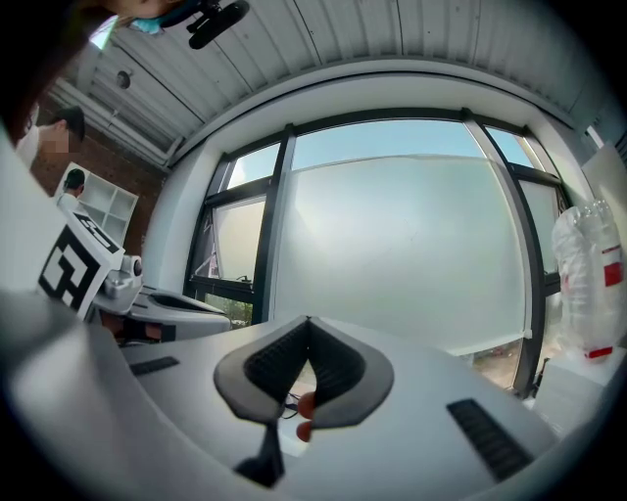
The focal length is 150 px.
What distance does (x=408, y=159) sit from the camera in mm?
821

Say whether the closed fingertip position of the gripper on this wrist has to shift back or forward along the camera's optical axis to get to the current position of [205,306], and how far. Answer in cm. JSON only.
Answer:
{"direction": "forward", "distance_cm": 4.1}

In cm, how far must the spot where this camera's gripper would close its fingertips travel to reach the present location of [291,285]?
78.6

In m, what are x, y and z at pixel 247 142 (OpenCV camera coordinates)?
(-0.723, -1.170, 1.353)

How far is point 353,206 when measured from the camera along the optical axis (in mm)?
864

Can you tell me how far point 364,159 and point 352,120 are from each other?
0.516m

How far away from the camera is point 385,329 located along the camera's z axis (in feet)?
2.101

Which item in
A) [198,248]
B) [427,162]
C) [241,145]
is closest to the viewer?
[427,162]

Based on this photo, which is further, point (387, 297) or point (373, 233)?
point (373, 233)

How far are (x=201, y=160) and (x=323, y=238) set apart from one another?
59.71 inches

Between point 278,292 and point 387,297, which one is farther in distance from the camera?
point 278,292

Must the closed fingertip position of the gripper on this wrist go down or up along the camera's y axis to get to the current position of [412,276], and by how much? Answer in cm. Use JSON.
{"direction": "down", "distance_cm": 9.2}

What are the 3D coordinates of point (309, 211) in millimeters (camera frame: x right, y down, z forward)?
(-24, -238, 954)

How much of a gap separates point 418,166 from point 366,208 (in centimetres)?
49.2

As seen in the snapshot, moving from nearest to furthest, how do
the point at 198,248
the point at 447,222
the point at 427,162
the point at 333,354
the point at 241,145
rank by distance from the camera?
the point at 333,354 < the point at 447,222 < the point at 427,162 < the point at 198,248 < the point at 241,145

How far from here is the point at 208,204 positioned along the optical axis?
4.129 feet

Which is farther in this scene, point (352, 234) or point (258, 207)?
point (258, 207)

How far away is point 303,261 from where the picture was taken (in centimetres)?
87.8

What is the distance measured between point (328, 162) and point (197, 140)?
1.685 meters

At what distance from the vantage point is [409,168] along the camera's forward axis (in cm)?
80.1

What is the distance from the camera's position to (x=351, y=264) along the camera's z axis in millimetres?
782

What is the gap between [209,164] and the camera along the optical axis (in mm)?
1283

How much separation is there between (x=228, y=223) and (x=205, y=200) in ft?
1.274

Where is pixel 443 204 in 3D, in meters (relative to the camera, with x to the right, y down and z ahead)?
(0.767, -0.259, 0.684)

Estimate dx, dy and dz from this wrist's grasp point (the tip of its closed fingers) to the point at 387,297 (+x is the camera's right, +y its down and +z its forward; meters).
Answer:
(0.384, 0.200, 0.572)

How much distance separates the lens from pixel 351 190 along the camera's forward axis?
2.944 feet

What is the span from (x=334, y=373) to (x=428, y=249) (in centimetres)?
84.3
